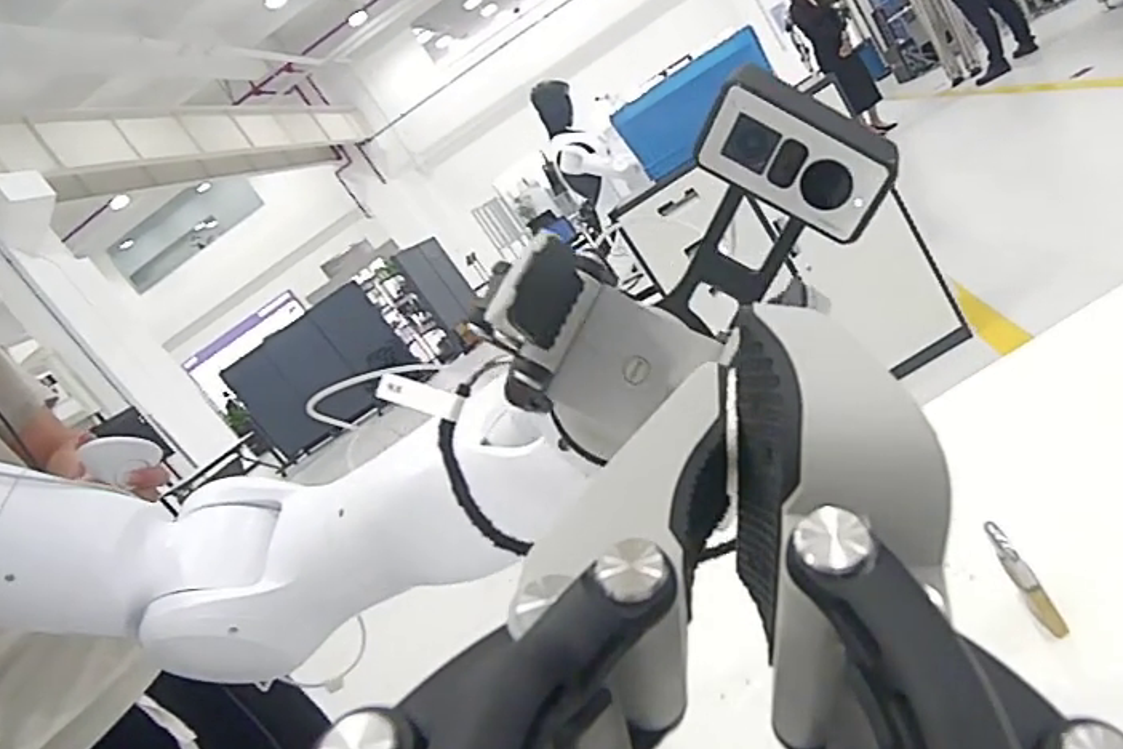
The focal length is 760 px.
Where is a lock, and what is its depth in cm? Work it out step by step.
Pixel: (1029, 580)
Endpoints: (988, 520), (1060, 637)
Size in pixels = sqrt((1060 - 988)^2 + (637 - 520)^2) = 137 px
True size ≈ 6.9 cm
Distance = focal length * true size / size in pixels = 760 * 6.9 / 137 = 38.3 cm
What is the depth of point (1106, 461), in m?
0.475
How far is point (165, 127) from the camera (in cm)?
582.9
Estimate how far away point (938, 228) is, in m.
3.467
